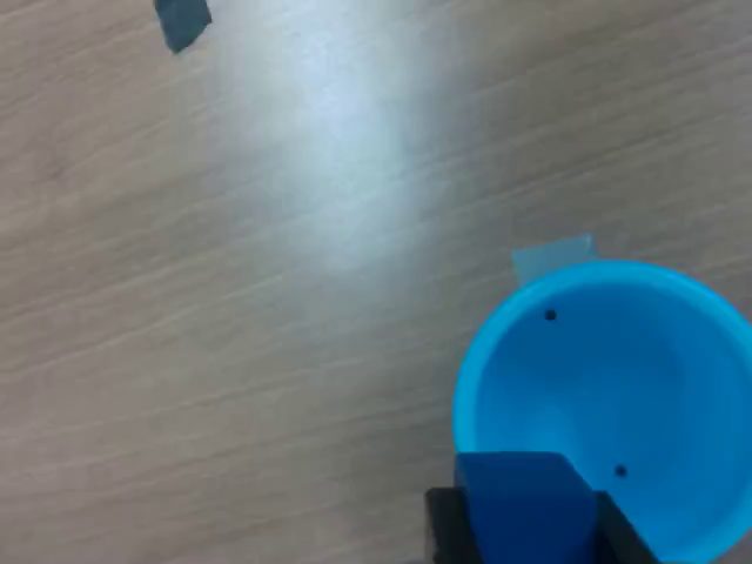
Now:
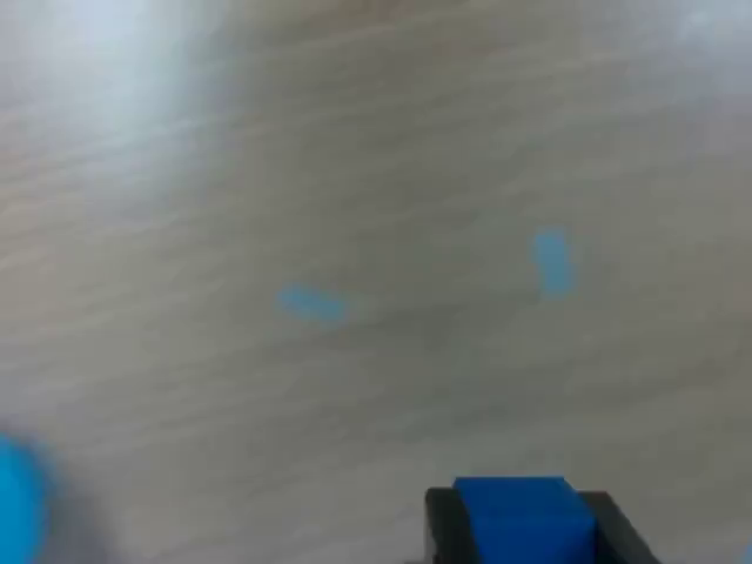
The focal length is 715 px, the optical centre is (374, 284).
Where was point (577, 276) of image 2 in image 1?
out of view
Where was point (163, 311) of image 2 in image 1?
out of view
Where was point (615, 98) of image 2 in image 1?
out of view
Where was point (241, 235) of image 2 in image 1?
out of view
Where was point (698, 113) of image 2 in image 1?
out of view
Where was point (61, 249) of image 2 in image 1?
[726, 132]
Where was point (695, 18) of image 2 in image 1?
out of view
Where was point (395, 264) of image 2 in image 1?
out of view
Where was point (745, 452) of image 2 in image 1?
out of view
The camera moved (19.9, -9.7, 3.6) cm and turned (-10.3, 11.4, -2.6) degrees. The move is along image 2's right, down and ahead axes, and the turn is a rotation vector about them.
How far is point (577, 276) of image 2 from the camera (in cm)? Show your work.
In image 1: out of view, so can't triangulate
Depth ≈ 27.1 cm
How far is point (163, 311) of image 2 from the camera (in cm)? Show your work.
In image 1: out of view, so can't triangulate
Depth ≈ 26.8 cm
